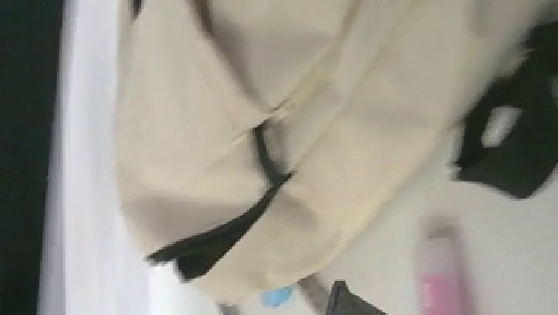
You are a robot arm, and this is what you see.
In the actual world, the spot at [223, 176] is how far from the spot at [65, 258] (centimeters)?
55
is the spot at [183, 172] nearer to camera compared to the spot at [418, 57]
no
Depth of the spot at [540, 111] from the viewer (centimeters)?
29
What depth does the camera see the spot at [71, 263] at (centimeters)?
87
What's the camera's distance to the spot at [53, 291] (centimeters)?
95
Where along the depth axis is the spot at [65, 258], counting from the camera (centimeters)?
90
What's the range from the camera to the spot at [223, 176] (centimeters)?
43
